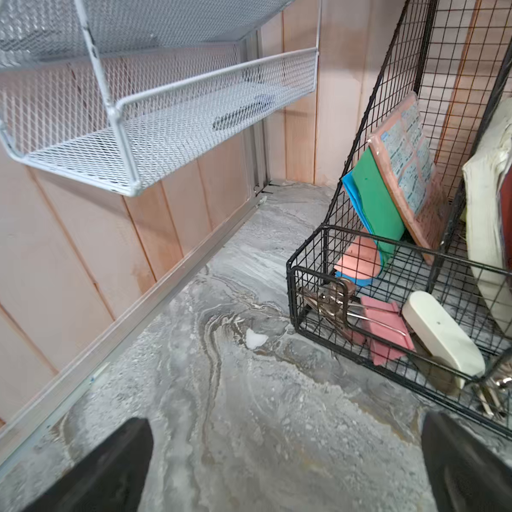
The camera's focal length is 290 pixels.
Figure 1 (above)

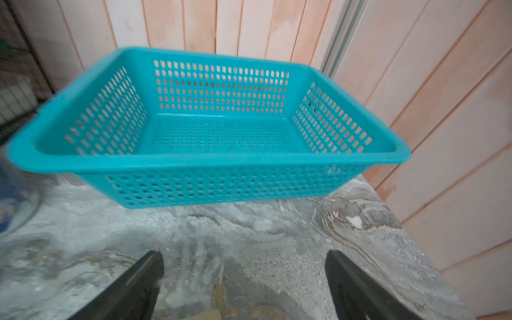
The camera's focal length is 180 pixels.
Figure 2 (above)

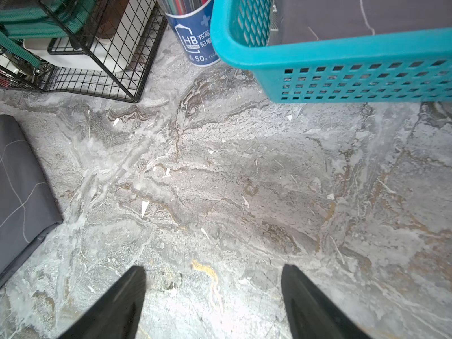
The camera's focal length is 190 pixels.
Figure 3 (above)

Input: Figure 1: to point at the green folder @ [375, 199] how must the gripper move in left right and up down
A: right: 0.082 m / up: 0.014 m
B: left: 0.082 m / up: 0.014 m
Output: A
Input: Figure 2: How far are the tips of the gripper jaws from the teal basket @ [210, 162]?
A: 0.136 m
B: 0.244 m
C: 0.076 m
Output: C
